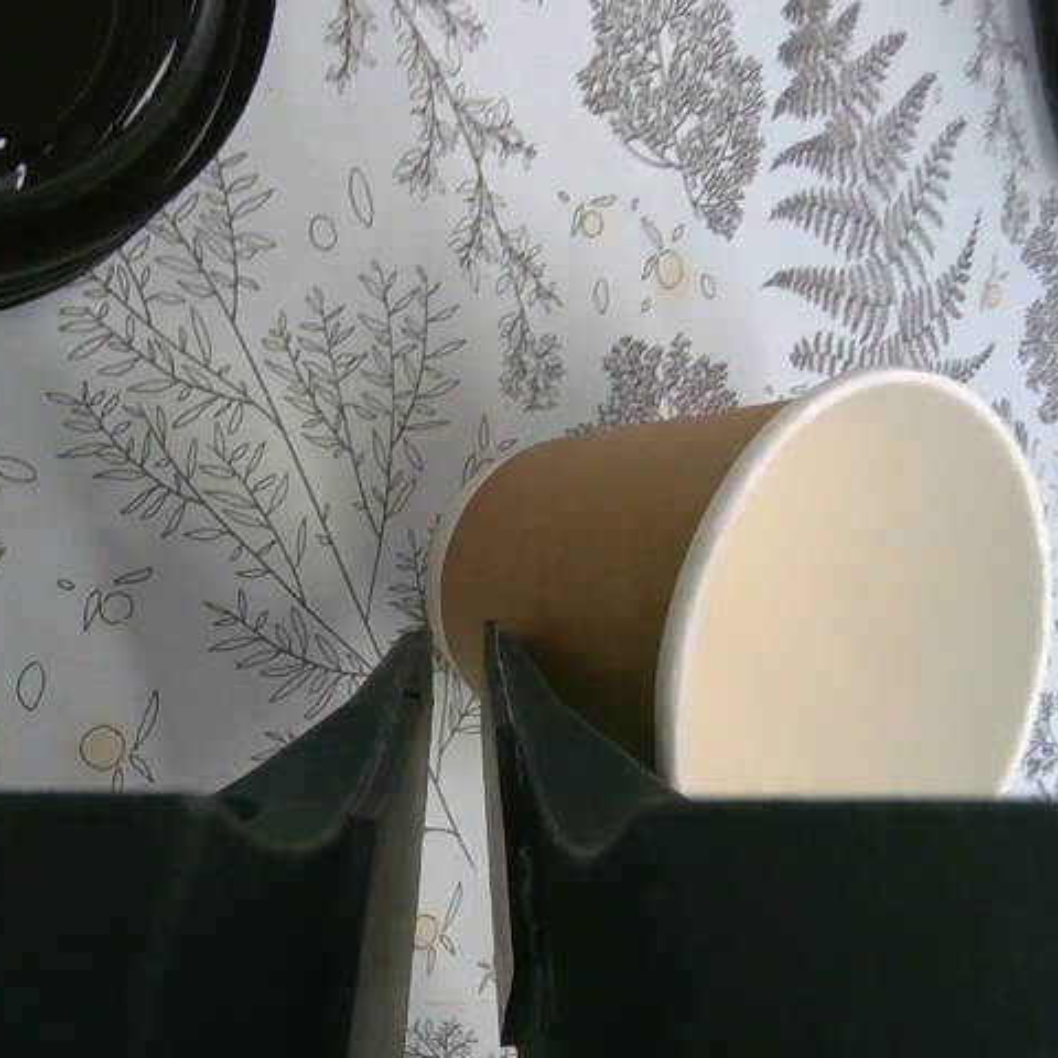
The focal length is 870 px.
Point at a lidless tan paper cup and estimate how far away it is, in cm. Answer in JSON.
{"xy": [787, 596], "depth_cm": 15.8}
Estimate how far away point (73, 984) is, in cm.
3.0
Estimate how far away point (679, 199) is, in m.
0.21
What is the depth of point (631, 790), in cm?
8.2
